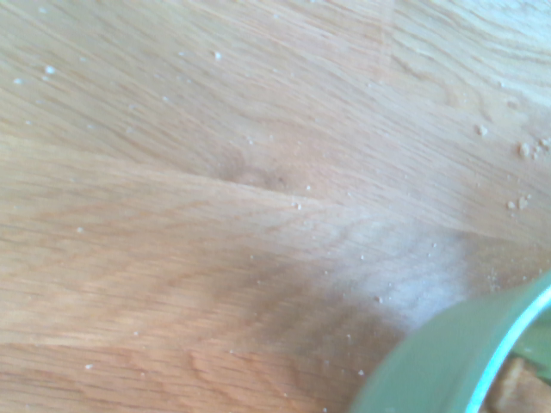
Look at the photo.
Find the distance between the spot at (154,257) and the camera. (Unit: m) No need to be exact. 0.14
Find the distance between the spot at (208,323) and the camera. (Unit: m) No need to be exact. 0.14
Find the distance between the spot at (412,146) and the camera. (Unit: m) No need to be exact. 0.19
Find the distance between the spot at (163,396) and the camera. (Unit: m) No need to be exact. 0.14
